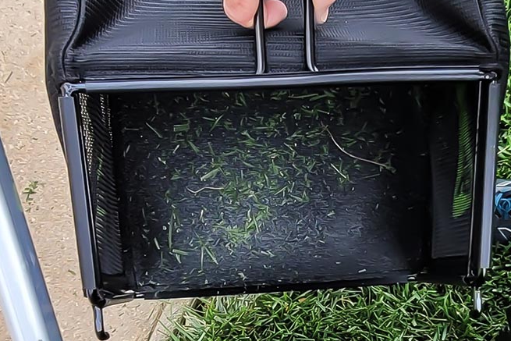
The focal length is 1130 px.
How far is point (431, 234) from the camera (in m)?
1.01
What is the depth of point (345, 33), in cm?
89.5
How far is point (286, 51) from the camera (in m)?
0.88
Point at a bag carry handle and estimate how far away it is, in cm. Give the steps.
Location: (306, 33)
Endpoints: (255, 58), (313, 12)
Span in the image = √((313 − 255)² + (58 − 12)²) = 74 px
True span ≈ 5.6 cm
Distance = focal length × true span ÷ span in the image = 1130 × 5.6 ÷ 74 = 85.5 cm
